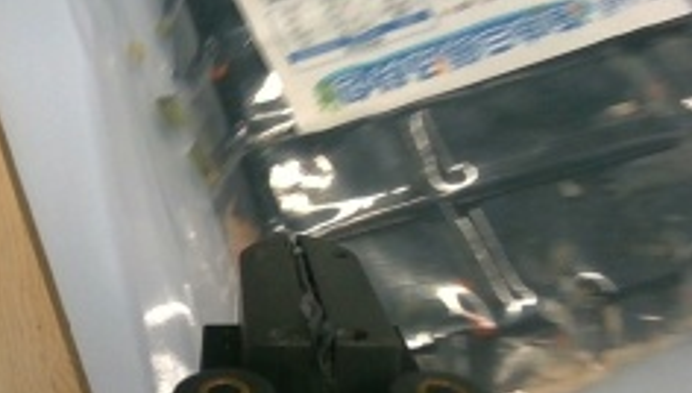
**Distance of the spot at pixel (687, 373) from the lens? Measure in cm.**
14.1

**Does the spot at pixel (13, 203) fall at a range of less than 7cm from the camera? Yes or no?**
No

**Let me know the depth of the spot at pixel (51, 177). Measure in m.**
0.153

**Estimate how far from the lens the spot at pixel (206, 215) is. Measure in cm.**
15.0

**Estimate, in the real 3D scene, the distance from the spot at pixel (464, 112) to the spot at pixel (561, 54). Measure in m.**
0.027

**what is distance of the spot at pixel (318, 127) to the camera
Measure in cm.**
14.0

